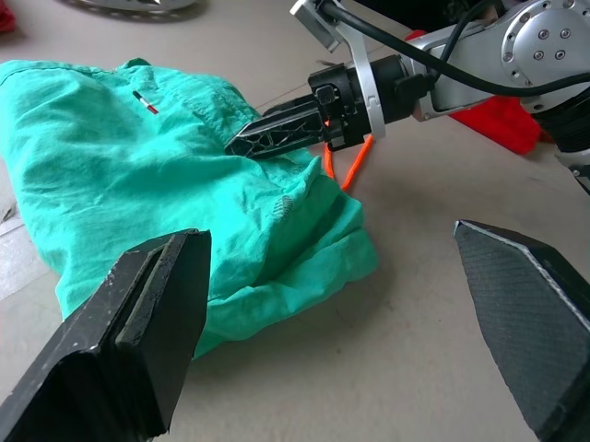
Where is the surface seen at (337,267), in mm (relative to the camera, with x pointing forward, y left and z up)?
(208, -23, -28)

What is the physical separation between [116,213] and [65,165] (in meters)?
0.046

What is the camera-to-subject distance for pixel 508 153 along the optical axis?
421 millimetres

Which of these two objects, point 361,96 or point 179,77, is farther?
point 179,77

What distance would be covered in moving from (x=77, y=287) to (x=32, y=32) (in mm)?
348

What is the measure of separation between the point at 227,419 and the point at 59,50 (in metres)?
0.378

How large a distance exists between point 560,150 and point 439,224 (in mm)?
101

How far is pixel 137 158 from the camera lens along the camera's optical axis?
0.701 ft

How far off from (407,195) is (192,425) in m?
0.245

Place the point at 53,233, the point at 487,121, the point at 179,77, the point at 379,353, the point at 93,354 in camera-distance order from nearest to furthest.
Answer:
the point at 93,354 < the point at 53,233 < the point at 379,353 < the point at 179,77 < the point at 487,121

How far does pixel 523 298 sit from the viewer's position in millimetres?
71

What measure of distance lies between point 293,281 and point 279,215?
0.036 m

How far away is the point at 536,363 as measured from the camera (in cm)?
6.9

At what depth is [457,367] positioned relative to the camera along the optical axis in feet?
0.730

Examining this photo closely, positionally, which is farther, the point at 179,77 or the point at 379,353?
the point at 179,77

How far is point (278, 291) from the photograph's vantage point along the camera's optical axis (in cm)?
18.5

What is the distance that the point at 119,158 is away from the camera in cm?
20.5

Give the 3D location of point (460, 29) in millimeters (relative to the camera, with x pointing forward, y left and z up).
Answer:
(216, -98, 114)

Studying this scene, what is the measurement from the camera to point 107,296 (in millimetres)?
64

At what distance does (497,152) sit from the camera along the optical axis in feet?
1.367

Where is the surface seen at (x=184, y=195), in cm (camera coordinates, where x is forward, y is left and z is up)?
(21.1, 6.5, 1.4)

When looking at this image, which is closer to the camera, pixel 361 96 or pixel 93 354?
pixel 93 354

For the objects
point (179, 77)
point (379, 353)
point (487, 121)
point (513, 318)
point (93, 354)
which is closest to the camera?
point (93, 354)
